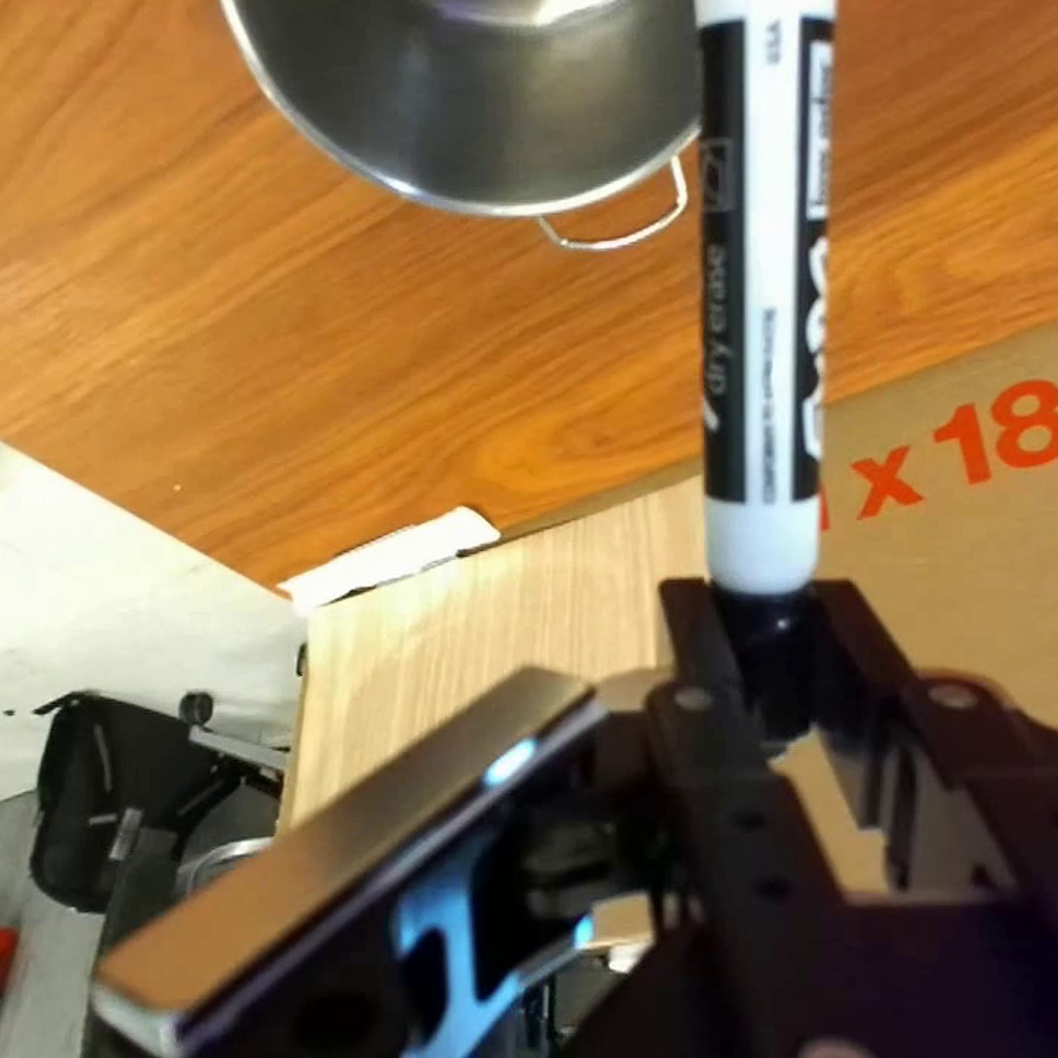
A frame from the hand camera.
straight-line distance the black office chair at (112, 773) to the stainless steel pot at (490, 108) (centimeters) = 256.6
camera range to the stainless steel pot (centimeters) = 25.1
